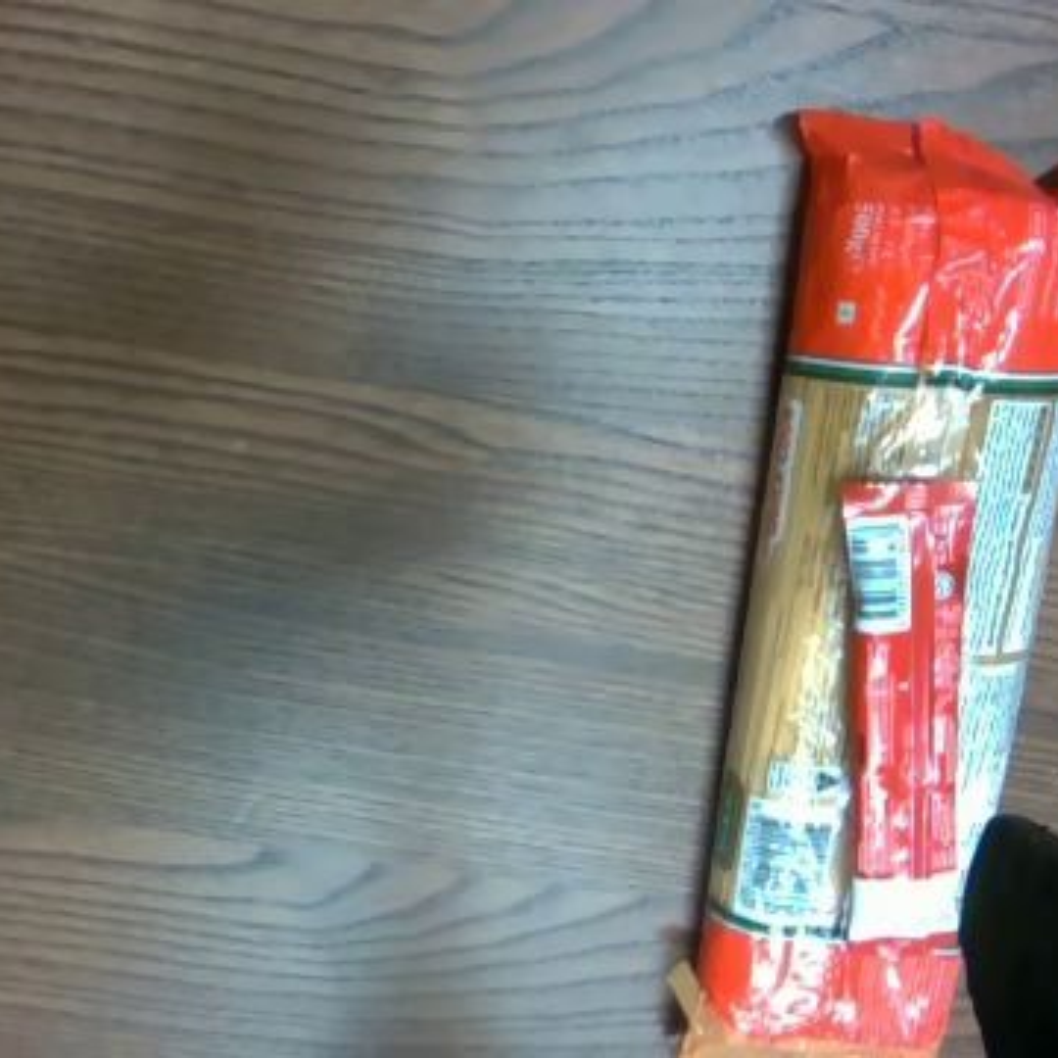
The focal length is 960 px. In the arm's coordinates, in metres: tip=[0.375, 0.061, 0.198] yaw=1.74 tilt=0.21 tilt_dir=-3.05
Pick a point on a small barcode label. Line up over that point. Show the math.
Small barcode label: pixel (874, 533)
Where the gripper would land: (433, 478)
Offset right in the picture ≈ 0.119 m
Offset up in the picture ≈ -0.006 m
Picture right, in the arm's axes = (cos(yaw), sin(yaw)) = (cos(1.74), sin(1.74)) = (-0.168, 0.986)
Picture up, in the arm's axes = (-sin(yaw), cos(yaw)) = (-0.986, -0.168)
Move = offset right * picture right + offset up * picture up = 0.119 * (-0.168, 0.986) + (-0.006) * (-0.986, -0.168) = (-0.014, 0.118) m
Goal = tip + move = (0.375, 0.061) + (-0.014, 0.118) = (0.361, 0.179) m
Length of the move = sqrt((-0.014)^2 + 0.118^2) = 0.119 m
Lined up before moving (within 0.02 m)? 0.119 >= 0.02, so no
